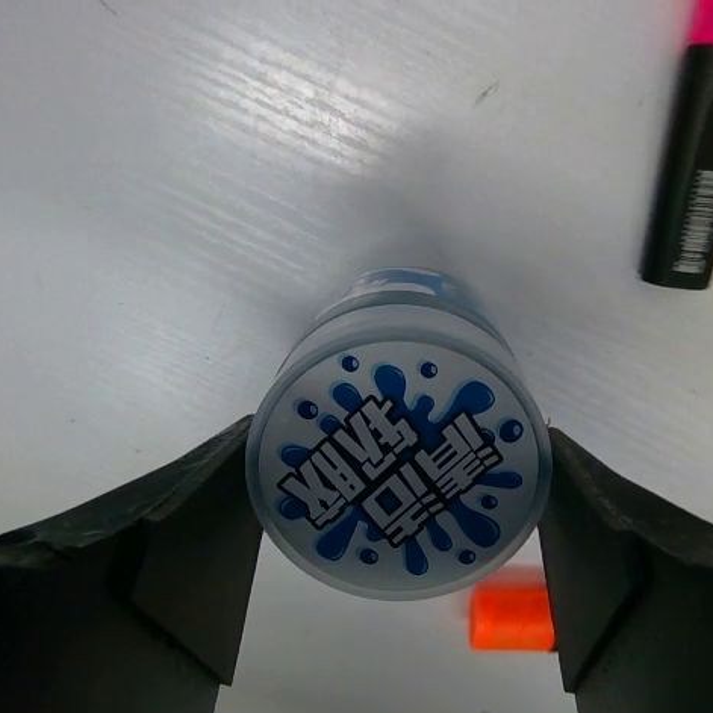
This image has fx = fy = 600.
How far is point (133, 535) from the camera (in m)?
0.08
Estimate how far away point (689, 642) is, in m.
0.06
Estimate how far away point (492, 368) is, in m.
0.12
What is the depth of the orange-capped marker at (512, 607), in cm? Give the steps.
Real span ≈ 2.5 cm
Endpoints: (511, 649), (513, 584)
Apparent span = √((513 - 511)² + (649 - 584)²) = 65 px
Depth = focal length · real span / apparent span = 600 · 2.5 / 65 = 23.1 cm
